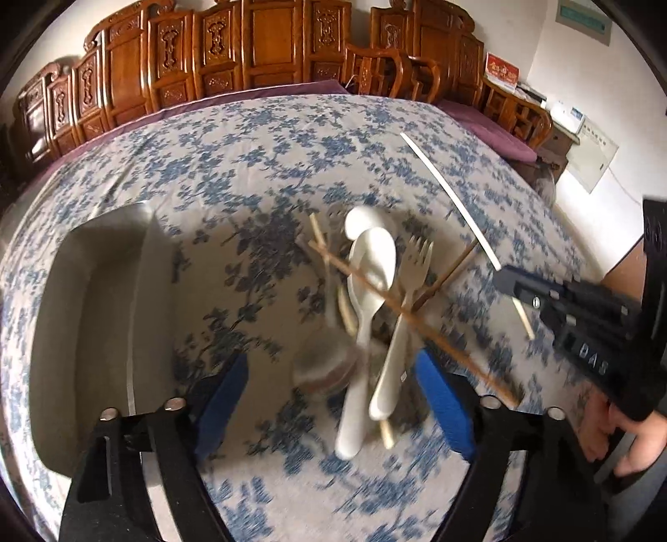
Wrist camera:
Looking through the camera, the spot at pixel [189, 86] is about 742 millimetres away.
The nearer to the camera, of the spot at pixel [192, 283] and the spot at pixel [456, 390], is the spot at pixel [456, 390].
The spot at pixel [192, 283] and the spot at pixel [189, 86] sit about 1154 millimetres from each other.
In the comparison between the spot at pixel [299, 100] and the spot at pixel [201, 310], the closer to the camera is the spot at pixel [201, 310].
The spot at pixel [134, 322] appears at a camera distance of 110 millimetres.
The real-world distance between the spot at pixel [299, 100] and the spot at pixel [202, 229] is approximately 410 millimetres.
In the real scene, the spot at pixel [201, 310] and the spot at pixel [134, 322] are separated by 66 millimetres, point to point.
